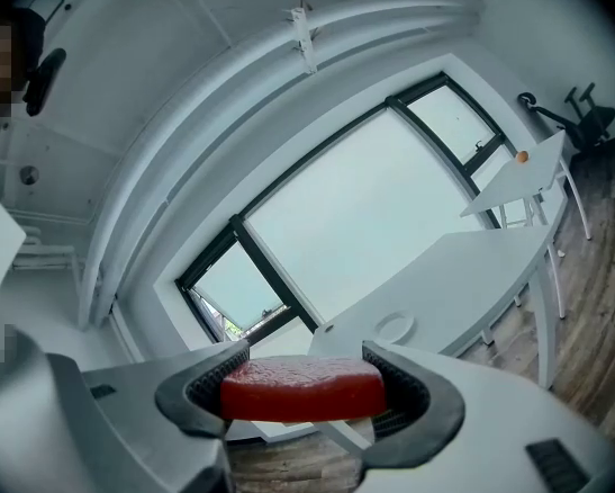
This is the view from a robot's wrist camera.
Please tell me the depth of the spot at column 182, row 301 as seen from the camera. -> Depth: 125.2 centimeters.
Which sits closer to the camera, the spot at column 234, row 110 or the spot at column 289, row 348, in this frame? -> The spot at column 234, row 110 is closer.
Which is farther away in this picture, the spot at column 389, row 335 or the spot at column 228, row 355? -> The farther one is the spot at column 389, row 335.
The spot at column 428, row 204 from the spot at column 234, row 110, distance? -> Roughly 130.9 centimeters in a straight line.
From the camera's viewpoint, is the spot at column 241, row 128 closer in than the spot at column 428, row 204? -> yes
